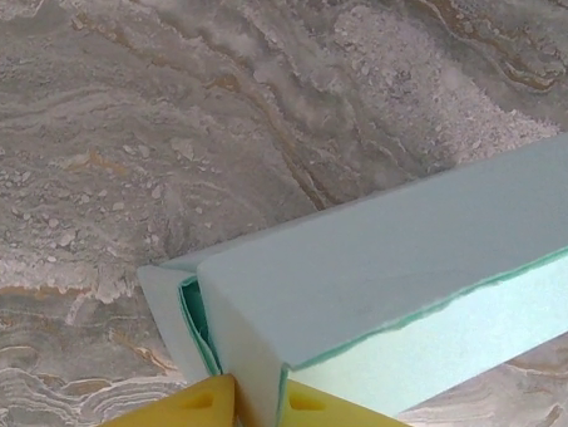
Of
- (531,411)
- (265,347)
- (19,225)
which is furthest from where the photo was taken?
(531,411)

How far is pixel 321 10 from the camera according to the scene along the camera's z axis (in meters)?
0.23

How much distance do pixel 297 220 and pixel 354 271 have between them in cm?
12.0

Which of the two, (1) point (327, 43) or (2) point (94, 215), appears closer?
(2) point (94, 215)

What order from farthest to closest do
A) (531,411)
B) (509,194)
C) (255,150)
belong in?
(531,411)
(255,150)
(509,194)

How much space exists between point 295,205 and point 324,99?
0.162ft

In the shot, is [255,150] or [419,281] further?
[255,150]

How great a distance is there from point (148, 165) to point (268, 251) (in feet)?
0.36

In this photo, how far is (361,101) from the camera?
229 millimetres

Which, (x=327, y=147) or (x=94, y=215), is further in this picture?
(x=327, y=147)

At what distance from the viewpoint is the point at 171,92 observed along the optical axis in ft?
0.65

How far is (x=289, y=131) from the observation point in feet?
0.70

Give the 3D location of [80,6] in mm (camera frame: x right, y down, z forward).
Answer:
(-79, -81, 186)

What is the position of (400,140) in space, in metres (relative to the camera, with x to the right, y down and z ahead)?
(0.054, -0.034, 0.235)

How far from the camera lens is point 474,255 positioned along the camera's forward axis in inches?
3.84

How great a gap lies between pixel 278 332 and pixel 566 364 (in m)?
0.24

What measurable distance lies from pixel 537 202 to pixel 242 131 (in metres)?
0.12

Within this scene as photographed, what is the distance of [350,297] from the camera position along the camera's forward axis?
0.09 m

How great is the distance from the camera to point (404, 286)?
0.290 feet

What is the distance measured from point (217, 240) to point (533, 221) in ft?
0.40

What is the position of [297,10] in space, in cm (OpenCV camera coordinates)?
(0.6, -9.0, 22.0)

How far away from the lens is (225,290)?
0.287 feet

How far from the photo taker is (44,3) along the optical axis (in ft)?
0.60
